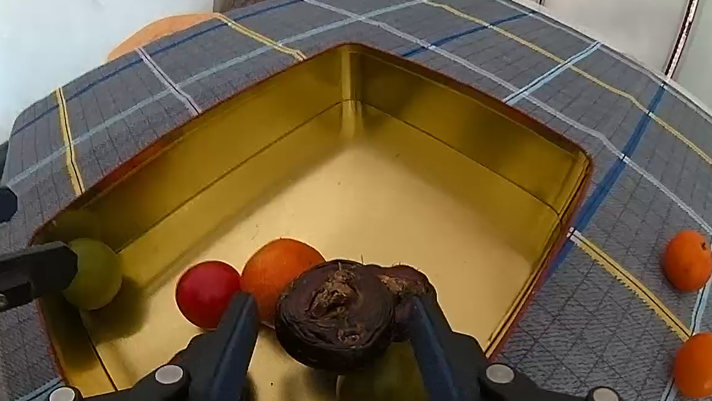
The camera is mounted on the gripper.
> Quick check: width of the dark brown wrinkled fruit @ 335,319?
approx. 1.3 inches
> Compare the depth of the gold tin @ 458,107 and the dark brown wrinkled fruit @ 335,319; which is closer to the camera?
the dark brown wrinkled fruit
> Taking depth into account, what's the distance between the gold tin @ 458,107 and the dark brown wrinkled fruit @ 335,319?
approx. 6.1 inches
